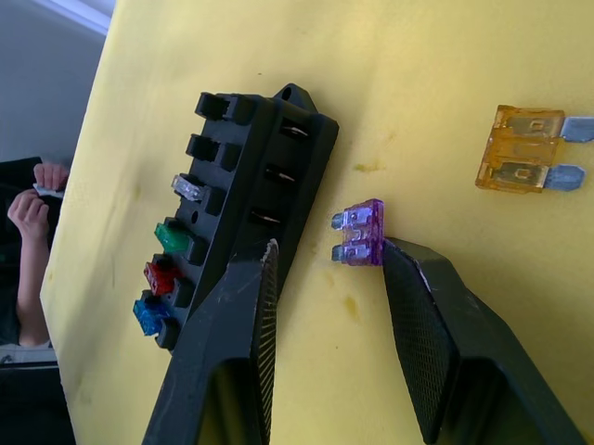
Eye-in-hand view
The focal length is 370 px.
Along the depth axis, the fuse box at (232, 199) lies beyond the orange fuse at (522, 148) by 39 mm.
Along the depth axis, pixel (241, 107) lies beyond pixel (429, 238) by 21 mm.
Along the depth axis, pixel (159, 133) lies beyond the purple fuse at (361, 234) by 151 mm.
